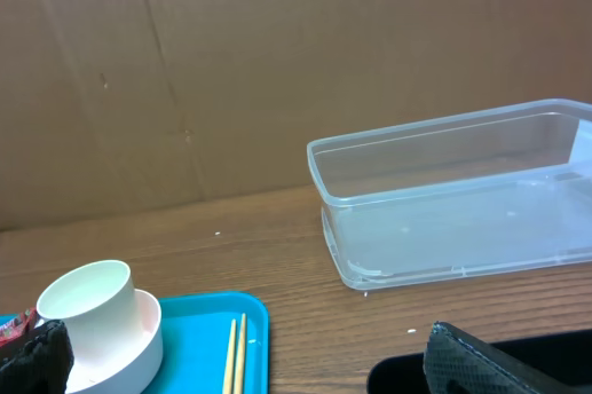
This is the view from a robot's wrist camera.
Prompt: Test item: indicate whether the white cup is located left or right of the gripper.
Response: Left

Prompt: The gripper should point straight at the chopstick at pixel column 230, row 393. How far must it move in each in-plane direction? Roughly is fine. Don't use digits.
Response: One centimetre to the left, then eighteen centimetres down

Prompt: Tell me whether the jaws would still fall short of the white cup once pushed 8.2 centimetres along their axis. Answer yes or no.
Response: Yes

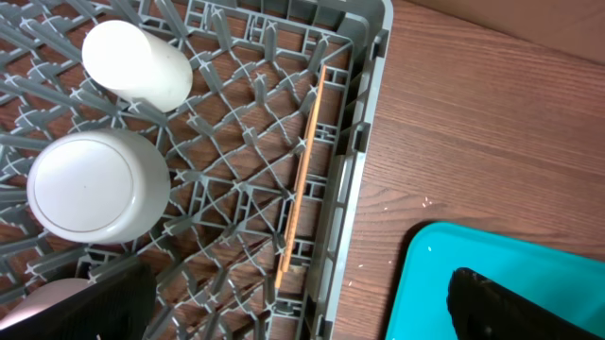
Prompt: Test item: indicate whether the grey dish rack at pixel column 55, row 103 is located left or right of the gripper.
Response: Left

Prompt: Tell me whether the jaws would still fall short of the grey dish rack once pushed 50 centimetres along their axis. Answer yes or no.
Response: No

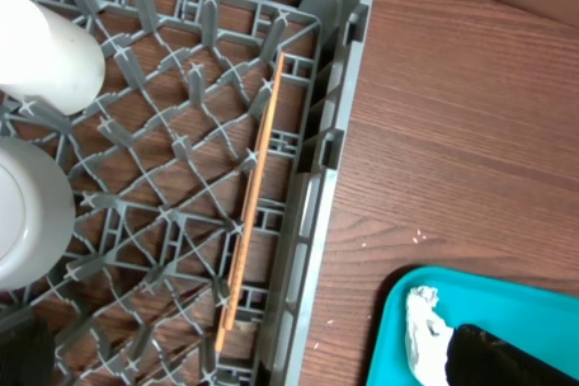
Prompt: Test item: indicate whether the wooden chopstick is located left or right of the gripper.
Response: Right

Prompt: Tell me whether the jaws would still fall short of the grey dish rack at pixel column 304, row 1 once pushed 54 centimetres along their axis. Answer yes or no.
Response: No

